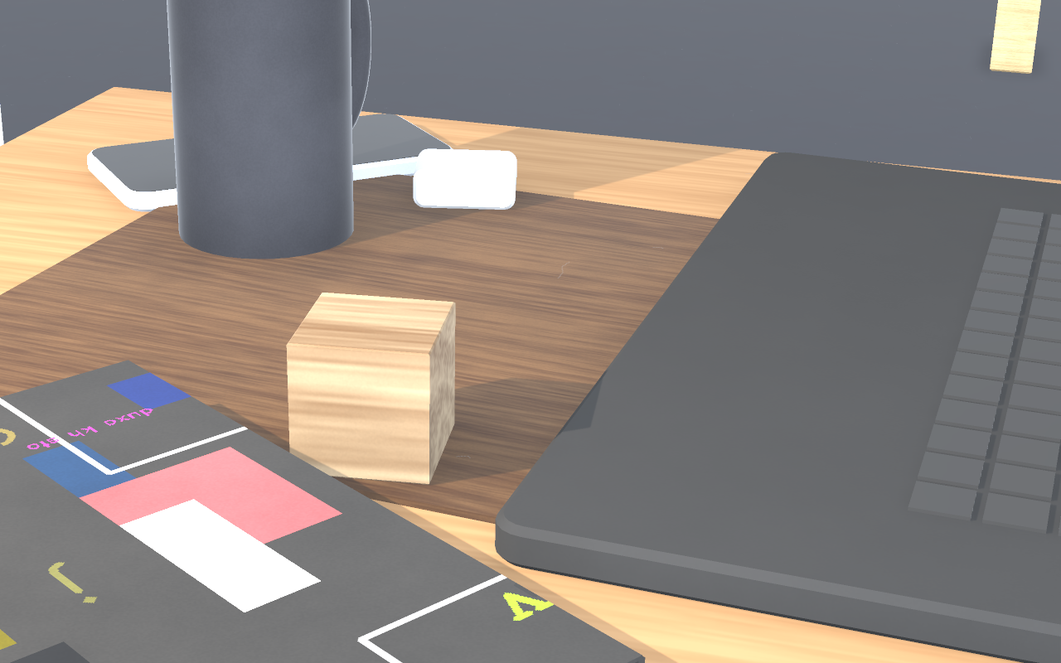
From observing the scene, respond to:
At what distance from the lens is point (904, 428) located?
1.713 feet

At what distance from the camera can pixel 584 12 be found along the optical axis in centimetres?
401.6

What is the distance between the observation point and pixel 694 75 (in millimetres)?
3521

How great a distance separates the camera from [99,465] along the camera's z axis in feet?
1.532

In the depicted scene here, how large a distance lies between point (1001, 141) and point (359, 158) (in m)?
2.564

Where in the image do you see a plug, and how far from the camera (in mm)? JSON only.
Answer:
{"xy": [465, 179], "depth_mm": 718}

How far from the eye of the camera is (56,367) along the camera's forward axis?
57.2 centimetres

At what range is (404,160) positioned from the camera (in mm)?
764

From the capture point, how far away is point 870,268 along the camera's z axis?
64.3 cm

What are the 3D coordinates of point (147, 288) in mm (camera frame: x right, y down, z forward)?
(-133, -15, 636)

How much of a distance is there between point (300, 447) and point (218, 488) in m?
0.051

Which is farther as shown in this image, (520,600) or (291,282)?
(291,282)

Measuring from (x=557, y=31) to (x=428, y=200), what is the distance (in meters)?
3.167

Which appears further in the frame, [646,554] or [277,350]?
[277,350]

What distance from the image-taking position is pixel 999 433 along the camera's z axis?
520mm

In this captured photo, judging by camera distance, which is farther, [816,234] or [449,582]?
[816,234]

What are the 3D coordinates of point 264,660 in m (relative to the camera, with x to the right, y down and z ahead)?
(-0.056, 0.069, 0.385)

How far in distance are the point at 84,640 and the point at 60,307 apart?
247 millimetres
